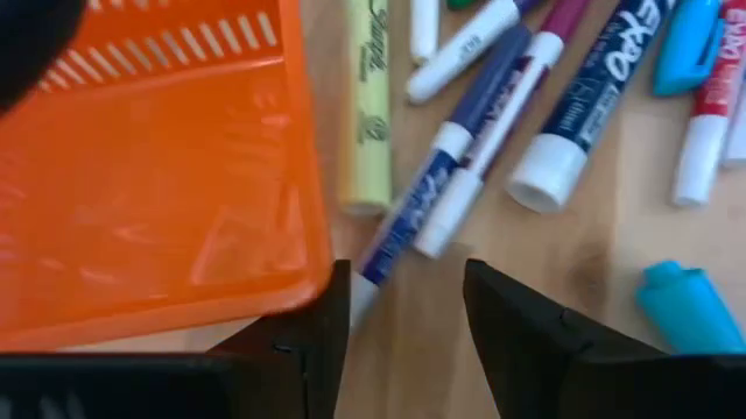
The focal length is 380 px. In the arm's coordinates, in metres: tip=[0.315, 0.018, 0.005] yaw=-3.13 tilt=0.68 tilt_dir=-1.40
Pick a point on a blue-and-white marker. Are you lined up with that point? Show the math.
Blue-and-white marker: at (407, 221)
Where the gripper would land if lowered straight down: (412, 286)
Offset right in the picture ≈ -0.001 m
Offset up in the picture ≈ 0.020 m
Picture right, in the arm's axes = (cos(yaw), sin(yaw)) = (cos(-3.13), sin(-3.13)) = (-1.000, -0.012)
Picture up, in the arm's axes = (-sin(yaw), cos(yaw)) = (0.012, -1.000)
Move = offset right * picture right + offset up * picture up = -0.001 * (-1.000, -0.012) + 0.020 * (0.012, -1.000) = (0.001, -0.020) m
Target = tip + move = (0.315, 0.018) + (0.001, -0.020) = (0.316, -0.002) m
Distance to move = sqrt(0.001^2 + (-0.020)^2) = 0.02002 m
Lined up (within 0.02 m)? 0.02002 >= 0.02, so no
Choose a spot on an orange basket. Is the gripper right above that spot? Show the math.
Orange basket: at (153, 175)
Where the gripper would land if lowered straight down: (412, 286)
Offset right in the picture ≈ -0.095 m
Offset up in the picture ≈ 0.042 m
Picture right, in the arm's axes = (cos(yaw), sin(yaw)) = (cos(-3.13), sin(-3.13)) = (-1.000, -0.012)
Picture up, in the arm's axes = (-sin(yaw), cos(yaw)) = (0.012, -1.000)
Move = offset right * picture right + offset up * picture up = -0.095 * (-1.000, -0.012) + 0.042 * (0.012, -1.000) = (0.096, -0.041) m
Target = tip + move = (0.315, 0.018) + (0.096, -0.041) = (0.411, -0.023) m
Distance to move = sqrt(0.096^2 + (-0.041)^2) = 0.104 m
Lined up (within 0.02 m)? 0.104 >= 0.02, so no
